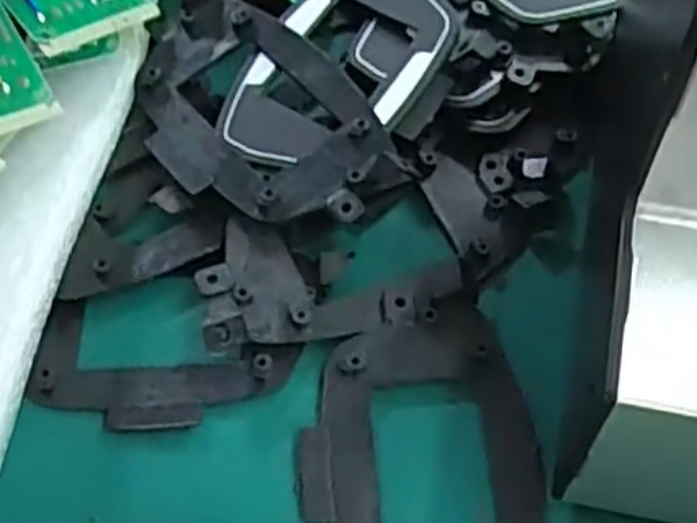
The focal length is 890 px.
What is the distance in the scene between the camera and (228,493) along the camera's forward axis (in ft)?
0.87

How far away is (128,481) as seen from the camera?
0.27 meters

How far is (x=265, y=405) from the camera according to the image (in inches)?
11.02

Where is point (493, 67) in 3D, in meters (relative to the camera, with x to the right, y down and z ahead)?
(0.054, -0.072, 0.330)

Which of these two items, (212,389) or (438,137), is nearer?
(212,389)

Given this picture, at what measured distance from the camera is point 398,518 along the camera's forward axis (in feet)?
0.85

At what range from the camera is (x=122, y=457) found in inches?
10.77

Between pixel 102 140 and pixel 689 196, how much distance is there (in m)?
0.19

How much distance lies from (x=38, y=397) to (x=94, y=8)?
0.14m

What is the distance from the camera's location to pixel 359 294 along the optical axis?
293mm

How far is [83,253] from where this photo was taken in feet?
0.98

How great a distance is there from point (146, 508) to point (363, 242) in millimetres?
112

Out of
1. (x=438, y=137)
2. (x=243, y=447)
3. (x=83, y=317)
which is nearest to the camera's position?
(x=243, y=447)

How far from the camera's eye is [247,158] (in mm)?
310

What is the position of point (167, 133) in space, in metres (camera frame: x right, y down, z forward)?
(-0.063, -0.045, 0.318)

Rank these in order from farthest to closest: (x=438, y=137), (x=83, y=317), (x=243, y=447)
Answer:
(x=438, y=137), (x=83, y=317), (x=243, y=447)

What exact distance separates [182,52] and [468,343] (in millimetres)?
152

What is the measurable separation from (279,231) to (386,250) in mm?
37

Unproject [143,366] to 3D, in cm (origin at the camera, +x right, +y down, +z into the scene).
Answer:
(-6.6, 3.4, 29.0)

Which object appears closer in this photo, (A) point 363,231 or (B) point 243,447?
(B) point 243,447

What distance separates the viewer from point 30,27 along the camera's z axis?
1.025 ft

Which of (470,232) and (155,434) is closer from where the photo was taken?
(155,434)

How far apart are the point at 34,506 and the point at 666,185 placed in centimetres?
20.1
